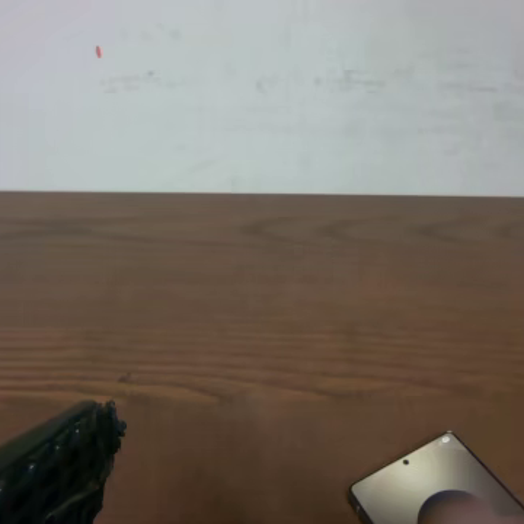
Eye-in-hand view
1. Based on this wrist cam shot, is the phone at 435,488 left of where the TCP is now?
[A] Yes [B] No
B
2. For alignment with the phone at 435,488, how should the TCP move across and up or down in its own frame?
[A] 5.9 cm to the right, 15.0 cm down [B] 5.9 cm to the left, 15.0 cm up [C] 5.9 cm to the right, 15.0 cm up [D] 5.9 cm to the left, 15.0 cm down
A
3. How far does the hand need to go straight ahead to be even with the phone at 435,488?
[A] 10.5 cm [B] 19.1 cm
A
